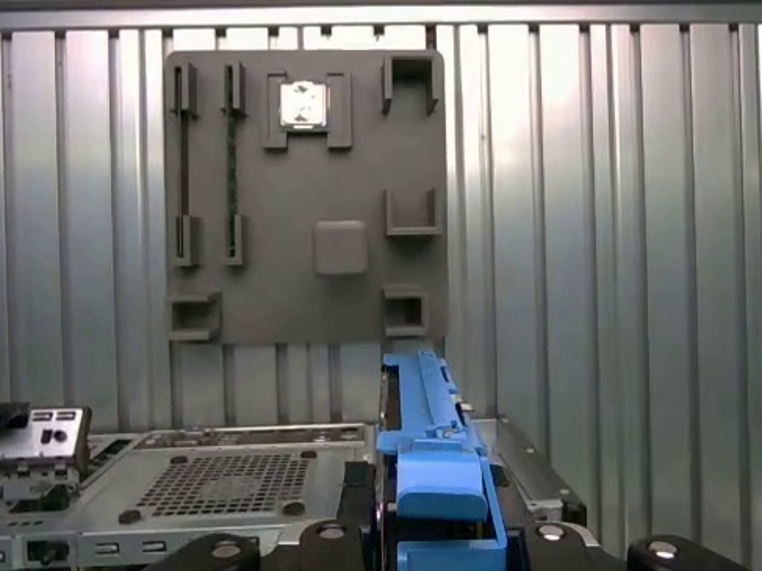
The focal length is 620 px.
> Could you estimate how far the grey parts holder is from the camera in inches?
18.0 inches
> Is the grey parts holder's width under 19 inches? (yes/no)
Yes
